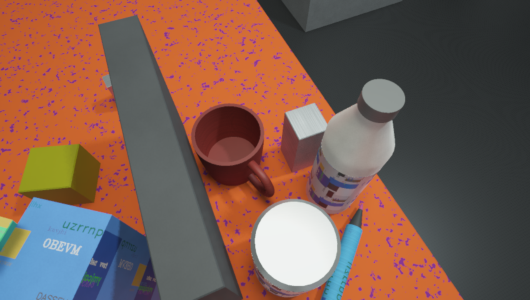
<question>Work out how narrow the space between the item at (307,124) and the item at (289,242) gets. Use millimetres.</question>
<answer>72 mm</answer>
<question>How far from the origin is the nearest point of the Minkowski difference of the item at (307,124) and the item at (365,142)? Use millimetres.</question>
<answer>9 mm</answer>
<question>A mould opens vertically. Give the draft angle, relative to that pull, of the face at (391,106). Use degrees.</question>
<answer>90 deg</answer>
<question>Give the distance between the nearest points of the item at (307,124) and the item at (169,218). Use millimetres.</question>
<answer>110 mm</answer>
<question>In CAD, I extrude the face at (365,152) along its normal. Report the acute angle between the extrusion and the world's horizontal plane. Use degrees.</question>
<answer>24 deg</answer>
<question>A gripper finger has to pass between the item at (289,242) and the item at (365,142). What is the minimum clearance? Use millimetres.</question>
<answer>35 mm</answer>
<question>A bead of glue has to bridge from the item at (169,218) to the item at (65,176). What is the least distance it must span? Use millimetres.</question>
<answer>83 mm</answer>
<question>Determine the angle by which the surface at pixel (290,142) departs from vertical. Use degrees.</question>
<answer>0 deg</answer>
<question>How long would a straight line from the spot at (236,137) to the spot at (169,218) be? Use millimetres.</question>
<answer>235 mm</answer>
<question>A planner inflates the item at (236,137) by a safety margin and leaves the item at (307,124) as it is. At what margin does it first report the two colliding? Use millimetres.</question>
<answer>25 mm</answer>
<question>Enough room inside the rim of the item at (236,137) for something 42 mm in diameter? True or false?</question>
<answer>true</answer>
